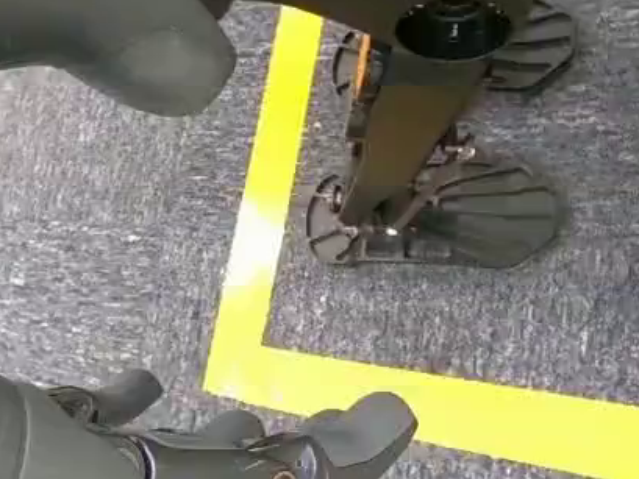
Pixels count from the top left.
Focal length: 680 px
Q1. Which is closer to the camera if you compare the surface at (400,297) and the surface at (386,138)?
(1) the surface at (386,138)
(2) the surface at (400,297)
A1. (1) the surface at (386,138)

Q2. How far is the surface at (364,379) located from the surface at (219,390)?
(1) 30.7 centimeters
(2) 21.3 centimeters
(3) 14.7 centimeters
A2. (3) 14.7 centimeters

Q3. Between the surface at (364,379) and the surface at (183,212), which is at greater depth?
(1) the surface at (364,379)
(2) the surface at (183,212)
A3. (2) the surface at (183,212)

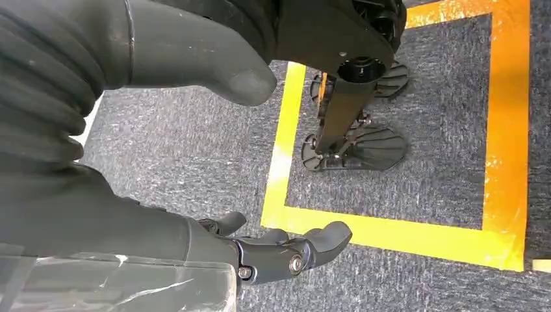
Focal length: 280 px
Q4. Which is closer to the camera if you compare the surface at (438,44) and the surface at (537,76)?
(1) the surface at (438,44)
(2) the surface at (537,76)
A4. (2) the surface at (537,76)

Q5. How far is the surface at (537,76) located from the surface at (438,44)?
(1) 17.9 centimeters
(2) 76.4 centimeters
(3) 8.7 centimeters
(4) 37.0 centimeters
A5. (1) 17.9 centimeters

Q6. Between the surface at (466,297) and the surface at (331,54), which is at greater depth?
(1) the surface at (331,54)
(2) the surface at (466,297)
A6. (2) the surface at (466,297)

